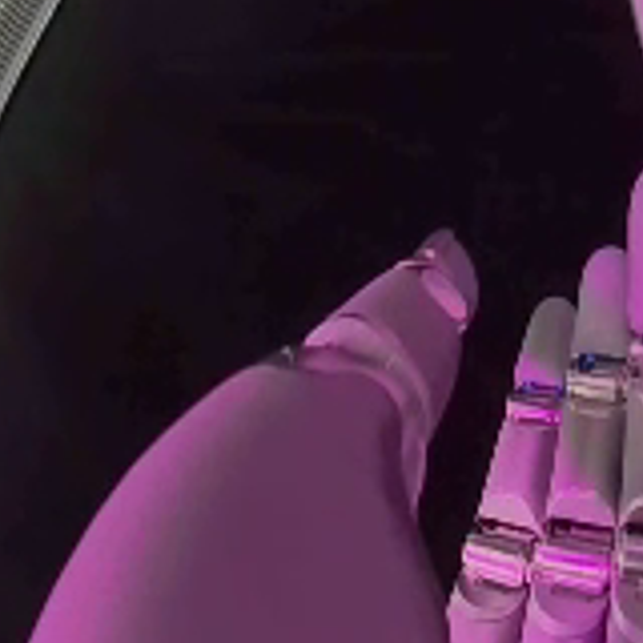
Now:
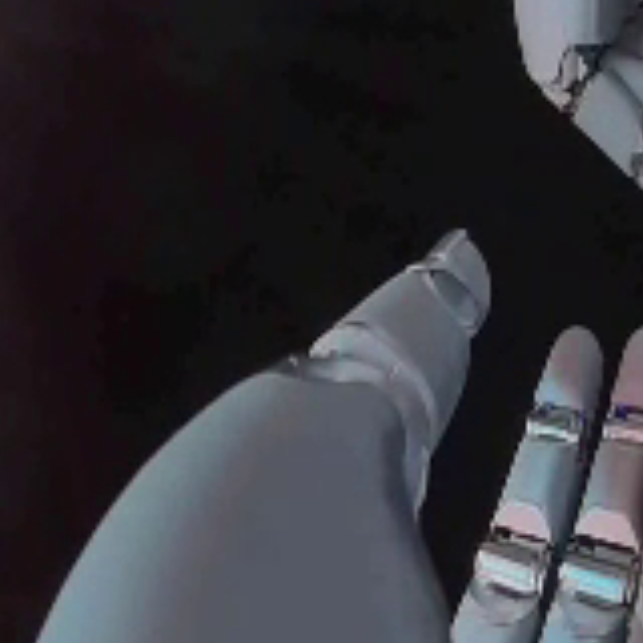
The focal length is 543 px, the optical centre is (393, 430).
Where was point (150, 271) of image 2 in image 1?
[189, 360]
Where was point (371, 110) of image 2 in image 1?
[403, 185]
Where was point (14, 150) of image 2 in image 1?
[45, 239]
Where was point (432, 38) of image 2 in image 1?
[459, 105]
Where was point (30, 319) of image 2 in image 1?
[69, 410]
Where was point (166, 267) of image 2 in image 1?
[205, 355]
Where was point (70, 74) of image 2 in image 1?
[97, 160]
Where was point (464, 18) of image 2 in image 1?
[490, 82]
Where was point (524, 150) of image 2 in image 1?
[559, 216]
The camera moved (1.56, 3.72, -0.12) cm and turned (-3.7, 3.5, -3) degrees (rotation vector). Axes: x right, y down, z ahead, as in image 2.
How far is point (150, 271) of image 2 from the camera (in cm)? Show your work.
Match in image 1: (189, 360)
Lens distortion: too large to triangulate
Estimated depth ≈ 69.3 cm
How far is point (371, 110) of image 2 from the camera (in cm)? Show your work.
Match in image 1: (403, 185)
Lens distortion: too large to triangulate
Estimated depth ≈ 67.6 cm
